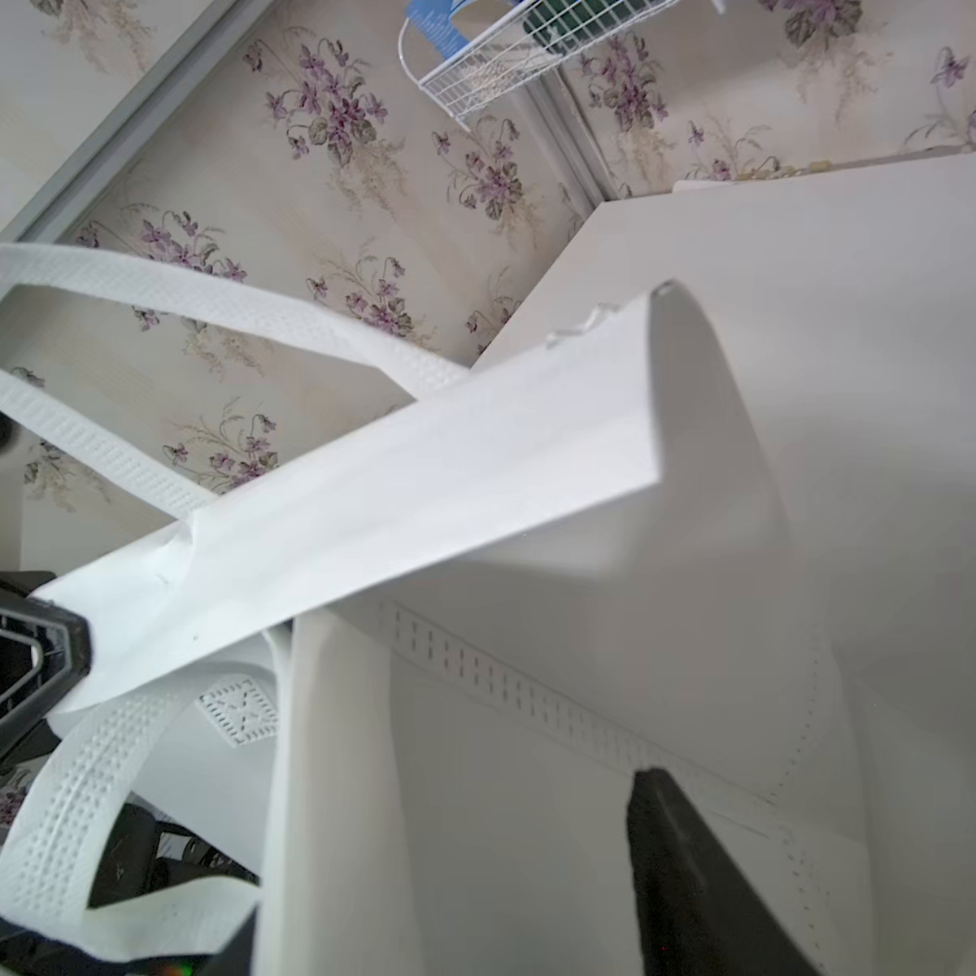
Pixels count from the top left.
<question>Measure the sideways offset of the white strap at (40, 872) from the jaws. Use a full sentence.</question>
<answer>Relative to the jaws, the side-to-side position of the white strap at (40, 872) is 13.4 cm left.</answer>
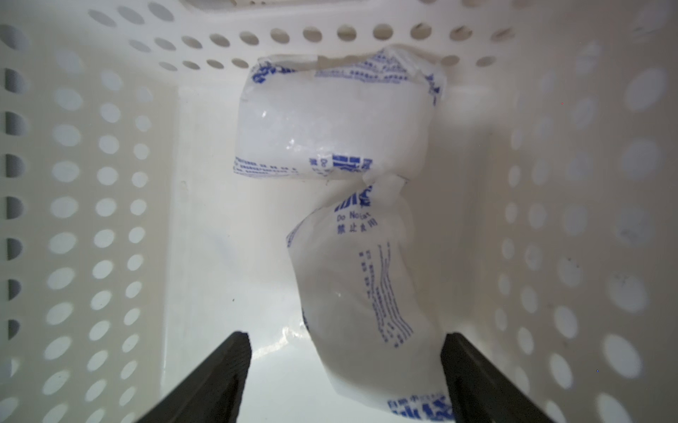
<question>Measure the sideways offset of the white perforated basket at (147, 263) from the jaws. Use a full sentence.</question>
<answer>Relative to the jaws, the side-to-side position of the white perforated basket at (147, 263) is 11.6 cm left.</answer>
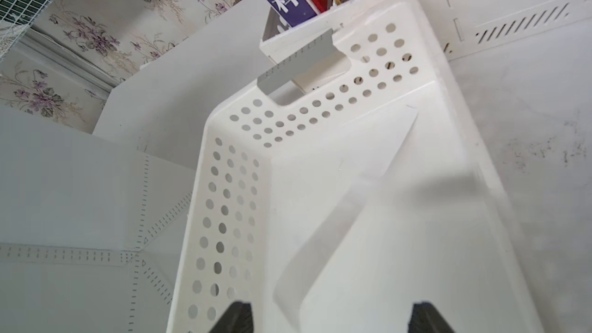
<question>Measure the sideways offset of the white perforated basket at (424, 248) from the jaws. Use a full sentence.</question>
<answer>Relative to the jaws, the side-to-side position of the white perforated basket at (424, 248) is 6.7 cm right.</answer>
